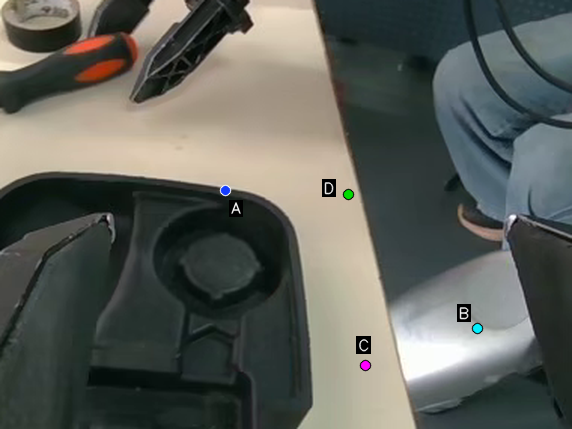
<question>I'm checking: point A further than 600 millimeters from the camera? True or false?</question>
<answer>false</answer>
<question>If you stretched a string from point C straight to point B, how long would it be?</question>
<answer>approx. 205 millimeters</answer>
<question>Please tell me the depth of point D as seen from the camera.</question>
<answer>approx. 328 millimeters</answer>
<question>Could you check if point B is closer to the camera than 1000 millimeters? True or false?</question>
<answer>true</answer>
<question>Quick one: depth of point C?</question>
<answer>approx. 259 millimeters</answer>
